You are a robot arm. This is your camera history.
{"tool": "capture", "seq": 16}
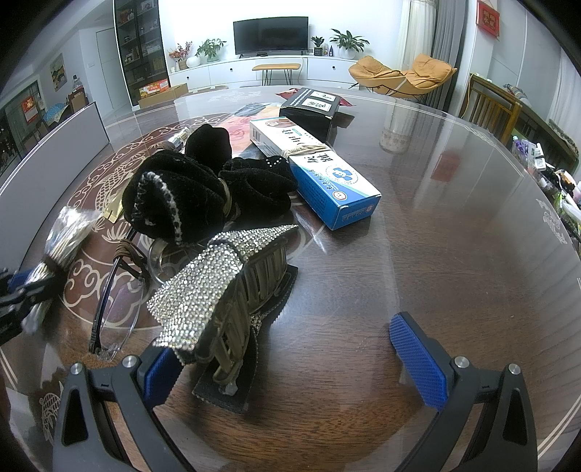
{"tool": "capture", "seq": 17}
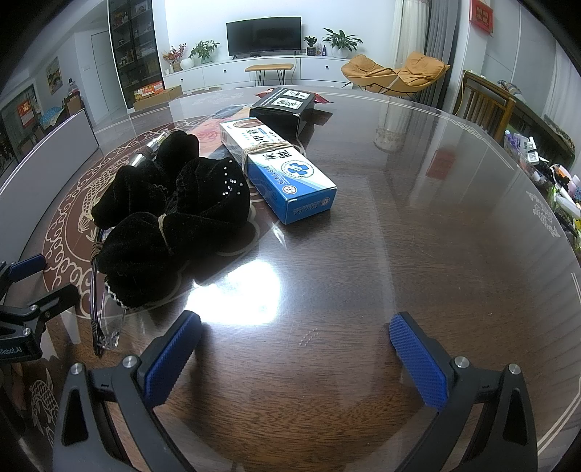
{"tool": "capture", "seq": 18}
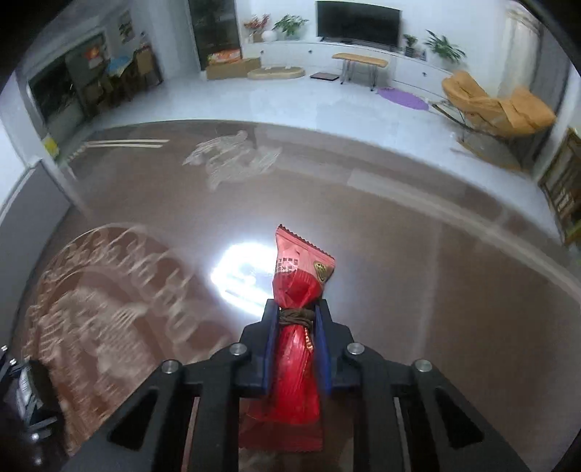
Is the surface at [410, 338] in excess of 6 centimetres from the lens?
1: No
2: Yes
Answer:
2: Yes
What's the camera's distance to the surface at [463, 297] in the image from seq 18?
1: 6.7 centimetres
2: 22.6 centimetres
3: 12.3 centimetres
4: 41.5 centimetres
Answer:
3: 12.3 centimetres
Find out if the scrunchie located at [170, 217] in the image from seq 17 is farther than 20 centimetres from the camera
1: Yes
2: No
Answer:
2: No
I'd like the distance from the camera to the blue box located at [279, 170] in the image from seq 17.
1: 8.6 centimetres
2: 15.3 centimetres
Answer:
2: 15.3 centimetres
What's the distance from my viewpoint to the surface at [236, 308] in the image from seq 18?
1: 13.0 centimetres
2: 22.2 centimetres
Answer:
1: 13.0 centimetres
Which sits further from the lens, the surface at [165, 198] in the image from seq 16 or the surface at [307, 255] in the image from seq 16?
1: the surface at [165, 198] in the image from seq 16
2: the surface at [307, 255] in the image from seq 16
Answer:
2: the surface at [307, 255] in the image from seq 16
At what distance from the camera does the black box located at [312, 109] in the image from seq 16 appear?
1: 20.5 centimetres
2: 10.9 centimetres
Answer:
1: 20.5 centimetres
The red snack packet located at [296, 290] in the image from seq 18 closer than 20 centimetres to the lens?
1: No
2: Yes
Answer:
2: Yes
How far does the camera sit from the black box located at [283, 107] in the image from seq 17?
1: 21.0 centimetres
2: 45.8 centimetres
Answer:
1: 21.0 centimetres
